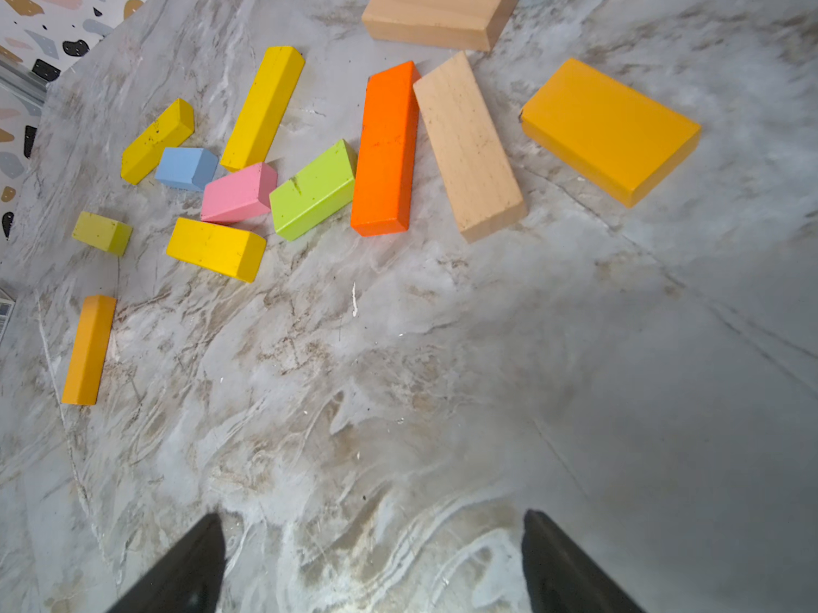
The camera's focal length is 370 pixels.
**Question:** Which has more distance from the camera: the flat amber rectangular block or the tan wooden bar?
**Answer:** tan wooden bar

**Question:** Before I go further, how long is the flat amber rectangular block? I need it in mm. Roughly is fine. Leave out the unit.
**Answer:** 61

